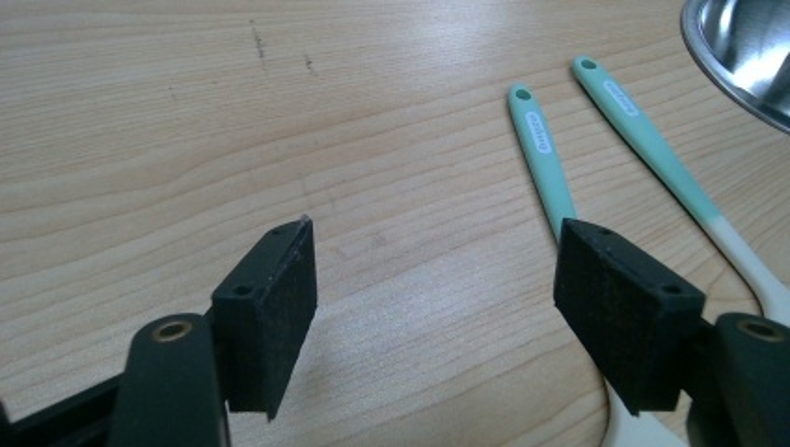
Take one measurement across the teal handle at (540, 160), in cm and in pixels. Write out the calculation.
True size ≈ 1.3 cm
Endpoints: (527, 165), (555, 155)
Size in the image = √((555 - 527)² + (165 - 155)²) = 30 px
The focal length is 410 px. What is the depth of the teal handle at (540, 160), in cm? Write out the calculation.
Depth = focal length × true size / size in the image = 410 × 1.3 / 30 = 17.8 cm
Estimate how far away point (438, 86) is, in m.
0.20
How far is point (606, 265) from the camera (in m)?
0.08
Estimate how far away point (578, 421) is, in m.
0.14
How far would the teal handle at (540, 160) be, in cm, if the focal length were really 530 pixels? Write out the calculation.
Depth = focal length × true size / size in the image = 530 × 1.3 / 30 = 23.0 cm
